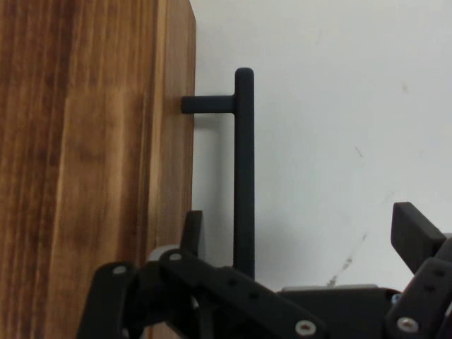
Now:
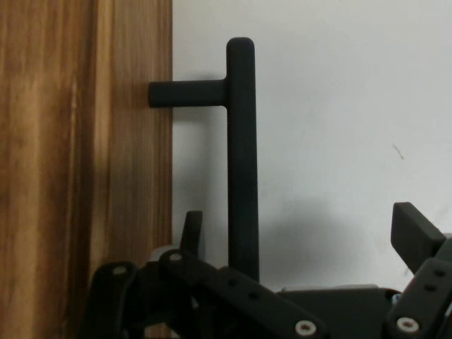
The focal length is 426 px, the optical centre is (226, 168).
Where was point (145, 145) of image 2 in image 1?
[179, 138]
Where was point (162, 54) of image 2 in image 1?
[189, 78]
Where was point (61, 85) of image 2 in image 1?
[136, 94]
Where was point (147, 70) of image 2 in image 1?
[181, 88]
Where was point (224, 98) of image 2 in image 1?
[233, 107]
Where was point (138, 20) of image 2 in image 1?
[177, 55]
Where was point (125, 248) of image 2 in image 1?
[167, 201]
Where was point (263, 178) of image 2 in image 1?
[260, 169]
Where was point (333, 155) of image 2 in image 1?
[312, 153]
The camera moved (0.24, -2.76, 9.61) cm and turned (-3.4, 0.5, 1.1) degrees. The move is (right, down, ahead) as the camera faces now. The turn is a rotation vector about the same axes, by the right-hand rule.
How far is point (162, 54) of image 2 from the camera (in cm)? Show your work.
In image 1: (189, 78)
Lens distortion: small
With the camera's turn undone = (189, 78) rotated by (3.4, -0.5, -1.1) degrees = (183, 52)
Parallax in x = 183 - 162 = 21 px
Pixels from centre = 183 - 226 = -43 px
Depth = (focal length * move right - pixels from centre * move ahead) / parallax = (426 * 0.24 - (-43) * 9.61) / 21 = (102.24 - (-413.23)) / 21 = 515.47 / 21 = 24.5 cm
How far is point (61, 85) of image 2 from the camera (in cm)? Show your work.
In image 1: (136, 94)
Lens distortion: small
With the camera's turn undone = (136, 94) rotated by (3.4, -0.5, -1.1) degrees = (129, 69)
Parallax in x = 129 - 61 = 68 px
Pixels from centre = 129 - 226 = -97 px
Depth = (focal length * move right - pixels from centre * move ahead) / parallax = (426 * 0.24 - (-97) * 9.61) / 68 = (102.24 - (-932.17)) / 68 = 1034.41 / 68 = 15.2 cm
